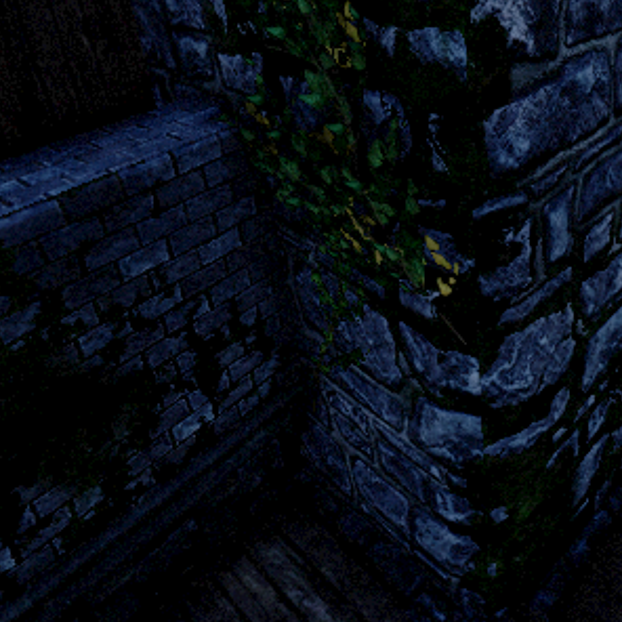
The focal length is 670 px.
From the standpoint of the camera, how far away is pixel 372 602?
20.5ft

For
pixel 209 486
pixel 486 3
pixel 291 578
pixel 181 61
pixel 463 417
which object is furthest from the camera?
pixel 291 578

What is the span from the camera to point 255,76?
184 inches

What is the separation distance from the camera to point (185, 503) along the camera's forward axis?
6.07 m

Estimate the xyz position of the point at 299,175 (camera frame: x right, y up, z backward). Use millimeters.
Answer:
(-69, 922, -4486)

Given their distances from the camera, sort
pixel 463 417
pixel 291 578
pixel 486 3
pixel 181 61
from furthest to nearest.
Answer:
pixel 291 578, pixel 181 61, pixel 463 417, pixel 486 3

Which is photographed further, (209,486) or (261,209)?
(209,486)

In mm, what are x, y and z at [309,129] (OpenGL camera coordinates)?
(-5, 1229, -4432)

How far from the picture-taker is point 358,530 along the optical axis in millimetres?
6774

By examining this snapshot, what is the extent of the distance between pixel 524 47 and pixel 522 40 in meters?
0.04

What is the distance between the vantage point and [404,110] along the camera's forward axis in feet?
11.8

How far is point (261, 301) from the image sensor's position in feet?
18.7

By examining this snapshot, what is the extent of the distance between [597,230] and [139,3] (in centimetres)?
418

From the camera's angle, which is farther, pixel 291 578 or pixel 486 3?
pixel 291 578

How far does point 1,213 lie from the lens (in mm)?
4166

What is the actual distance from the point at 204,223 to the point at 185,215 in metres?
0.18

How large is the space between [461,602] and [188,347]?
3079mm

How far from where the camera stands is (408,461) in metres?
5.52

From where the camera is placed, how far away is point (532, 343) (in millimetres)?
4485

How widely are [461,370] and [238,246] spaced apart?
1963 millimetres

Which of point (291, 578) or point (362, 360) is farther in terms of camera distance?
point (291, 578)

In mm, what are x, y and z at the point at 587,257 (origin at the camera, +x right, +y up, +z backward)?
(1961, 374, -4554)

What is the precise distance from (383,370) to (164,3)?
3.35 metres
